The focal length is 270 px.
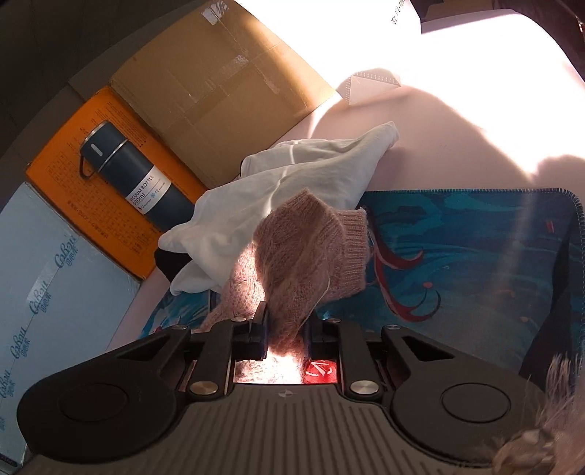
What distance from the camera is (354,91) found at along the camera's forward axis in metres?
0.331

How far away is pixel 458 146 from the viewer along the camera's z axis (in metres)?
0.179

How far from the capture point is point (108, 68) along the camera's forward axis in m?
2.712

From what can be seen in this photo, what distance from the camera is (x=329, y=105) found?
0.417 m

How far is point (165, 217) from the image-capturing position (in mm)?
369

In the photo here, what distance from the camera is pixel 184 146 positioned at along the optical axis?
388 mm

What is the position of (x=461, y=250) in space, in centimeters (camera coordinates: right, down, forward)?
(10.1, 0.4, 13.1)

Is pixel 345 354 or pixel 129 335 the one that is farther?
pixel 129 335

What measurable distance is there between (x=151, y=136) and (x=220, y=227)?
0.236 meters

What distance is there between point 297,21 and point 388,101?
0.525 ft

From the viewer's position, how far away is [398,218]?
0.176m

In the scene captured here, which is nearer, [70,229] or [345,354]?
[345,354]

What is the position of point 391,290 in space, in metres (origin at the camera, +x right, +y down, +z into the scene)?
(0.062, 0.027, 0.146)

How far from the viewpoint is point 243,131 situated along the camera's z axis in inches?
16.39

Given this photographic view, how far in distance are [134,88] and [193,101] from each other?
0.099 metres

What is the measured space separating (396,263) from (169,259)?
0.266 meters

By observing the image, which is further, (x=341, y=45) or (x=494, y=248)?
(x=341, y=45)

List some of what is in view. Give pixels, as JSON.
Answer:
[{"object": "fuzzy pink knitted sweater", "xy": [293, 252]}]
